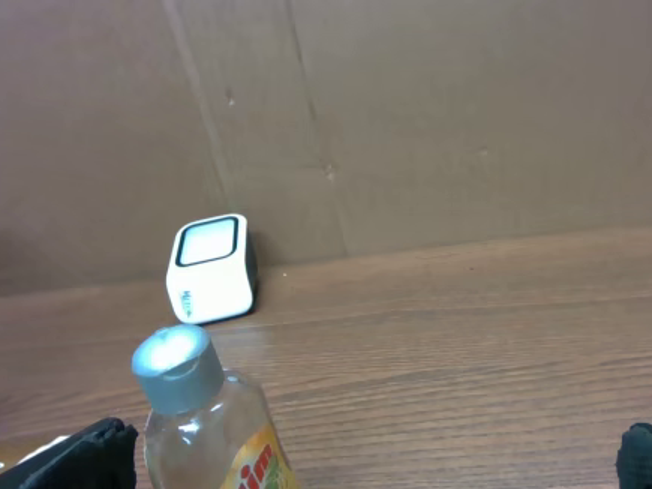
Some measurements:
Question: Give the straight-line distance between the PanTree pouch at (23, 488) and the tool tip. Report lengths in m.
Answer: around 0.058 meters

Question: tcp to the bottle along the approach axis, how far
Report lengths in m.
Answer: around 0.075 meters

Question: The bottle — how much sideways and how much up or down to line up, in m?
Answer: 0.070 meters left, 0.084 meters down

